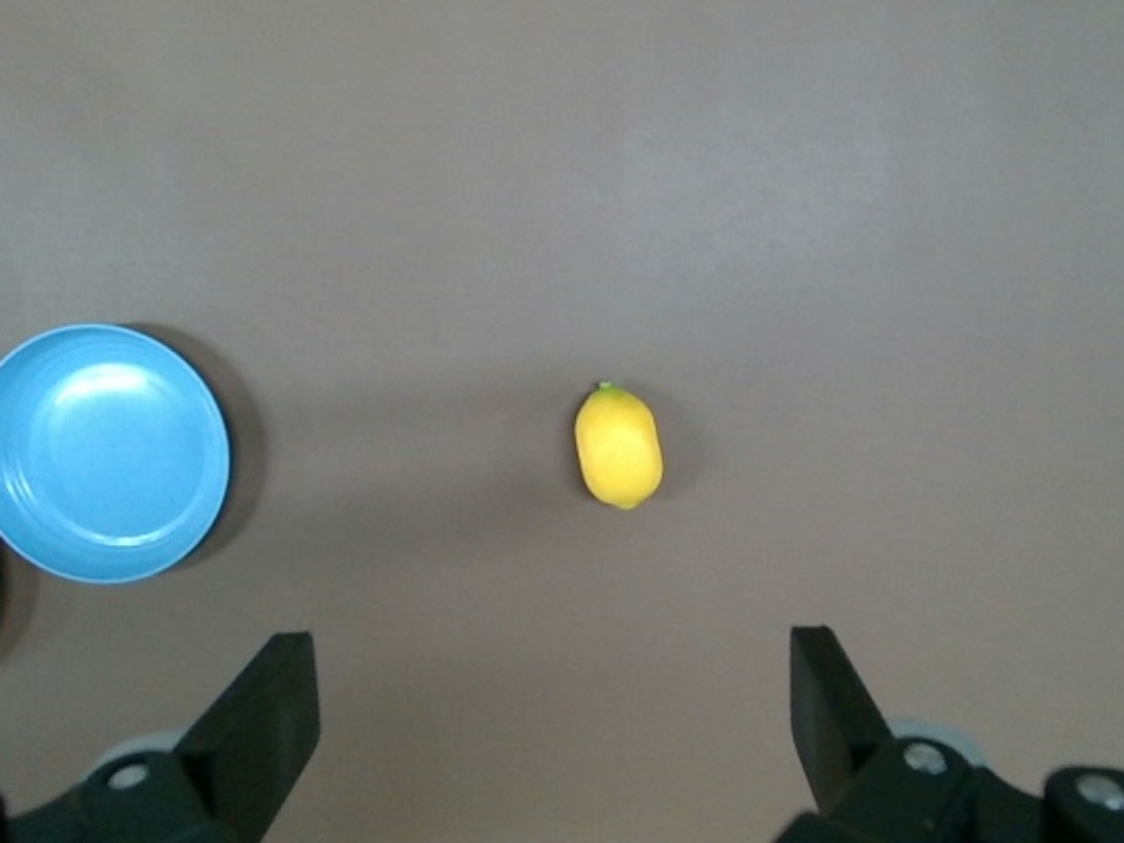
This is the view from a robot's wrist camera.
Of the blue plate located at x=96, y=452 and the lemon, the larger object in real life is the blue plate.
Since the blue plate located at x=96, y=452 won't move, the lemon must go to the left in the image to meet it.
